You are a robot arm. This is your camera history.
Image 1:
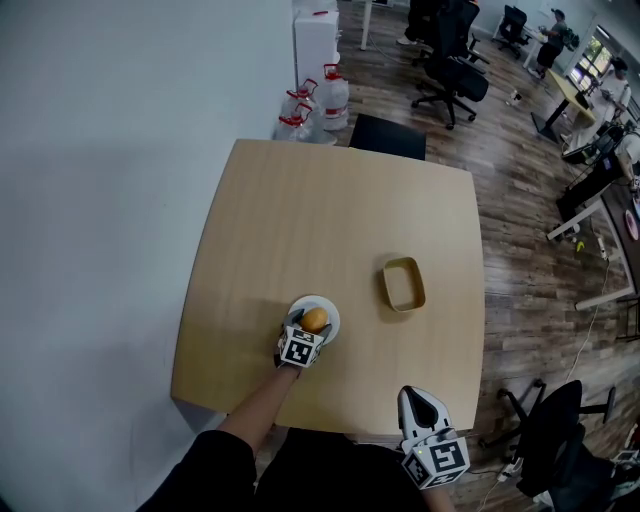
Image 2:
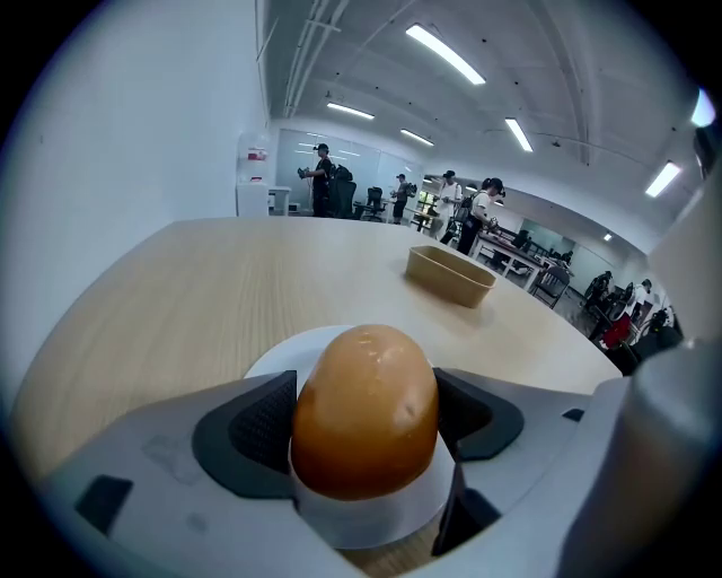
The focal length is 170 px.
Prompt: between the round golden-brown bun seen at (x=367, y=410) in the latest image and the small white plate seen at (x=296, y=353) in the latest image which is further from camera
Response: The small white plate.

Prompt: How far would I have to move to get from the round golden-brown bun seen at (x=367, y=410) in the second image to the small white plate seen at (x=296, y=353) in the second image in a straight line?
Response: Approximately 6.9 centimetres.

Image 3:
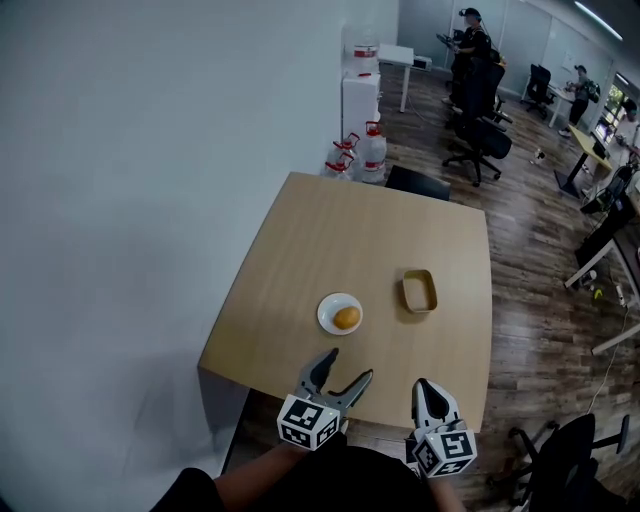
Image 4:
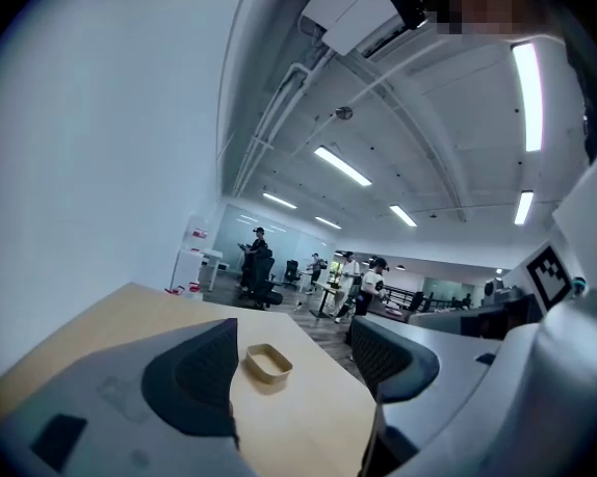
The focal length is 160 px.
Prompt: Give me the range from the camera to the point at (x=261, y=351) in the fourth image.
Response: Approximately 48.6 centimetres.

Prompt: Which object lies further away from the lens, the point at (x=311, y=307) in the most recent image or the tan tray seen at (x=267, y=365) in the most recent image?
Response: The point at (x=311, y=307) in the most recent image.

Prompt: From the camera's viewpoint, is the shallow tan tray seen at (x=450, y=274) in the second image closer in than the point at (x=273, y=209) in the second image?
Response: Yes.

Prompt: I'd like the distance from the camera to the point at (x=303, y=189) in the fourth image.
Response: Approximately 521.3 centimetres.

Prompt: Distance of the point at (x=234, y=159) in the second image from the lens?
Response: Approximately 95.9 centimetres.

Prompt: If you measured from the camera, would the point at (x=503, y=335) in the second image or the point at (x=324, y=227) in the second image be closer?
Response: The point at (x=503, y=335) in the second image.

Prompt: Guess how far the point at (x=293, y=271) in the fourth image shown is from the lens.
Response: Approximately 501.1 centimetres.

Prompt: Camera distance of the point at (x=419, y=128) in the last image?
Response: Approximately 146.6 centimetres.

